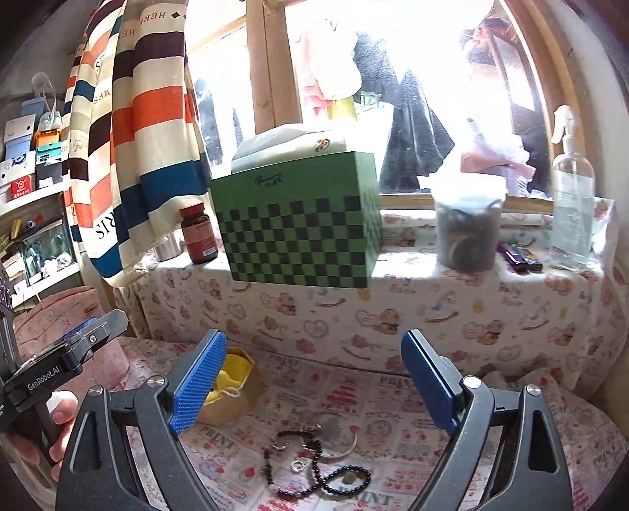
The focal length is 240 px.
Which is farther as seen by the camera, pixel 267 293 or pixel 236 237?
pixel 267 293

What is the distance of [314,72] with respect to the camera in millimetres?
517

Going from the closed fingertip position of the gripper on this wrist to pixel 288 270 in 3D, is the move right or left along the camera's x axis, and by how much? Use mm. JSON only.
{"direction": "left", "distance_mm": 30}

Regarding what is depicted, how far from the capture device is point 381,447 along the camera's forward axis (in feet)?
0.626

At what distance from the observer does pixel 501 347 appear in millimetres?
220

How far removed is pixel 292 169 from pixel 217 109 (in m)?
0.744

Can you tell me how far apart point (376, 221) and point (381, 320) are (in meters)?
0.119

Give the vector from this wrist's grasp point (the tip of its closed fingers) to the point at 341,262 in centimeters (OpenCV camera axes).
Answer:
(2.5, -3.9, 10.7)

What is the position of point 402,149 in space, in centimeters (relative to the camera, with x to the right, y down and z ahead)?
(27.3, -35.7, 65.3)

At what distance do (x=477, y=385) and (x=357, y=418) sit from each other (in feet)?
0.724

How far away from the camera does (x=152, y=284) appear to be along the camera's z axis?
46.3 cm

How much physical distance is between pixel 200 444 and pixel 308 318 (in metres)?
0.218

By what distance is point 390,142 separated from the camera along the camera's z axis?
664 millimetres

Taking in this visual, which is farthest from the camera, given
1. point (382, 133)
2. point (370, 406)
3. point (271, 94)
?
point (382, 133)

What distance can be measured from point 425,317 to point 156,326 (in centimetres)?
58.1

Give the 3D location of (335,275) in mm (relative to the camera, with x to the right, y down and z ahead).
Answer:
(22, 10, 244)

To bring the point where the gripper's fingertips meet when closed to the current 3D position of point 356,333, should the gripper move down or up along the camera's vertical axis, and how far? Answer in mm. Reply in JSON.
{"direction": "down", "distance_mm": 50}

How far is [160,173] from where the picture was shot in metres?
0.308

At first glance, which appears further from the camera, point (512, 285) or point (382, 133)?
point (382, 133)

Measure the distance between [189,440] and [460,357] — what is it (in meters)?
0.349

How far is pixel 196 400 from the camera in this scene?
0.073 m

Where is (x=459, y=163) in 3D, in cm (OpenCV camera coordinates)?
(24.4, -17.2, 32.8)

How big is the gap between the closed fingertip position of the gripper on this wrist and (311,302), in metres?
0.172

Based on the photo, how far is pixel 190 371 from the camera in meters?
0.076

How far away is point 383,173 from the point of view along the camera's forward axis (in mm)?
692

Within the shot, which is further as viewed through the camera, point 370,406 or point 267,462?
point 370,406

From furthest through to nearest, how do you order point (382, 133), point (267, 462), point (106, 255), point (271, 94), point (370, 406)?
point (382, 133)
point (106, 255)
point (271, 94)
point (370, 406)
point (267, 462)
